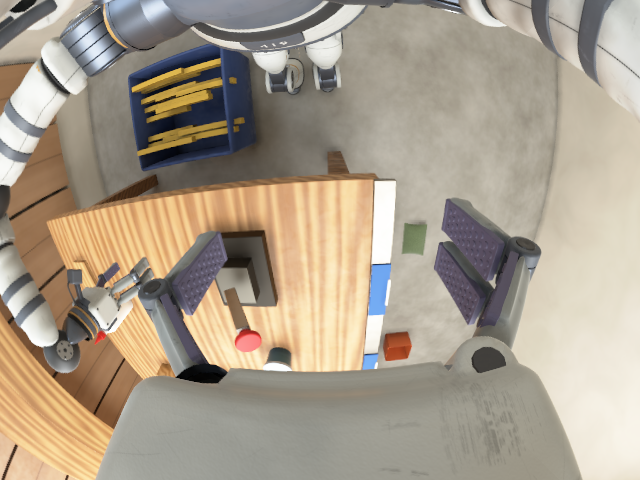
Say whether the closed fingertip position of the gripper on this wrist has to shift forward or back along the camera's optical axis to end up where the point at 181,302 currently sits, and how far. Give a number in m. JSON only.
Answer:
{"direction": "back", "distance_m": 0.038}

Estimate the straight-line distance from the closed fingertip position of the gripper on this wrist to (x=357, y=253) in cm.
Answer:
48.9

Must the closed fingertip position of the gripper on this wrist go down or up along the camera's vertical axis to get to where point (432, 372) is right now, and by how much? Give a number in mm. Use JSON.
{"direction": "down", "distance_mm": 25}

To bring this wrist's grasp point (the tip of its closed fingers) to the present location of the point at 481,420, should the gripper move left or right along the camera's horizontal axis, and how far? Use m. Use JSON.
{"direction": "right", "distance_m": 0.018}

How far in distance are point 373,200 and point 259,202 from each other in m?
0.257

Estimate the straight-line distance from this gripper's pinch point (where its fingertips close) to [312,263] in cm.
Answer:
50.2

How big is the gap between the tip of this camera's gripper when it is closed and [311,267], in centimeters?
51.0

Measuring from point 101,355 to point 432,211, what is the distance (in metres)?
2.380

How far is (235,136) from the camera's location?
2.976 ft

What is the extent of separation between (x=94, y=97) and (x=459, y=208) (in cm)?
208.9

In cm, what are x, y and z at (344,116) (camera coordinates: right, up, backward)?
(12.4, 62.3, -114.2)

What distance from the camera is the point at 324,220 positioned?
57.1 centimetres

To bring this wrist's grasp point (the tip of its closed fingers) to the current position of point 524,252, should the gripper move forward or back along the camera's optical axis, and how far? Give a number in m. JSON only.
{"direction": "back", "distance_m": 0.064}

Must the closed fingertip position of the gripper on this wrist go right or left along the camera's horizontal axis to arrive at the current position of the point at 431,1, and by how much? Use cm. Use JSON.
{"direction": "right", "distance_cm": 10.7}

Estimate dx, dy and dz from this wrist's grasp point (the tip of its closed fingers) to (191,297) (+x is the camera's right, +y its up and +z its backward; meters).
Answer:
(-0.062, -0.025, 0.034)

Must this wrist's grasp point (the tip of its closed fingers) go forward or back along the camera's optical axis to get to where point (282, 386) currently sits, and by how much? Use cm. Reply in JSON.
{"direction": "back", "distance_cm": 9.1}

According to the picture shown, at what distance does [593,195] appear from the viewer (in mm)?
809

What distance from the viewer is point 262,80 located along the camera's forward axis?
1055mm

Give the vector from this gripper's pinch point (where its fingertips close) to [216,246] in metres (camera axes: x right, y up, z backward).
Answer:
(-0.061, -0.003, 0.007)

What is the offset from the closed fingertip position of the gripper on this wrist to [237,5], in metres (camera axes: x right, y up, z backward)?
(-0.080, 0.209, -0.012)
